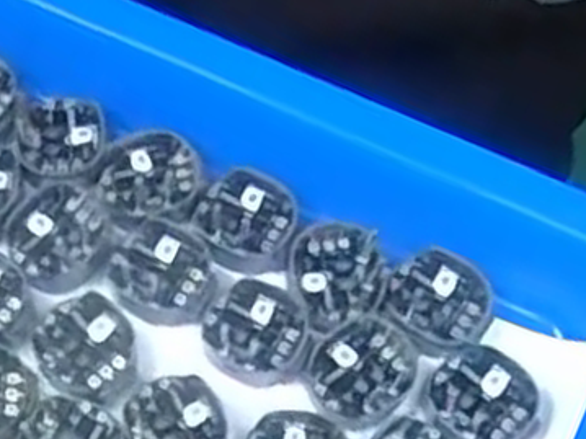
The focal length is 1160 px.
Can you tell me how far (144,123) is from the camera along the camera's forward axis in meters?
0.33

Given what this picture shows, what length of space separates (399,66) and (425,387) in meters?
0.17

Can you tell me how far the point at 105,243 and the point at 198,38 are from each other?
0.225 ft

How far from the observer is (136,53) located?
1.099ft

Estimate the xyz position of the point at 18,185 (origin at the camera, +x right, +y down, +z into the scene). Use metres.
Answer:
(-0.076, -0.009, 0.316)

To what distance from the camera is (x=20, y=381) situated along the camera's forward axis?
0.30 m

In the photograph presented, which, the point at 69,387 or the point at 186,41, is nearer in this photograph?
the point at 69,387

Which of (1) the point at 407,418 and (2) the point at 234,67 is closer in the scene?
(1) the point at 407,418

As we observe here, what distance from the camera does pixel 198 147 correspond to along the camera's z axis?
0.33 meters

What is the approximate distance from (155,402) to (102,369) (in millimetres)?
17

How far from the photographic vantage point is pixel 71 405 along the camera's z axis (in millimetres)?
294

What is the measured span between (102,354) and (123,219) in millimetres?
39

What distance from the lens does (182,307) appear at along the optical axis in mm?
309

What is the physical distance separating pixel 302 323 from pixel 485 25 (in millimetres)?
131

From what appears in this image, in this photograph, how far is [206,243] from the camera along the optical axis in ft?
1.03

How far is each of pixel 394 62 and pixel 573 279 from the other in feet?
0.50

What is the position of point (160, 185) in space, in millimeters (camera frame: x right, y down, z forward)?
(-37, -9, 321)

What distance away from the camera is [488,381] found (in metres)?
0.31

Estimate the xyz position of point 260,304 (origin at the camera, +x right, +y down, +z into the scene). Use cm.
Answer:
(-0.9, 2.3, 31.0)

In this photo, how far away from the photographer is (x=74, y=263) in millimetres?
310

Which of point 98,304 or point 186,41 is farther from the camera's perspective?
point 186,41
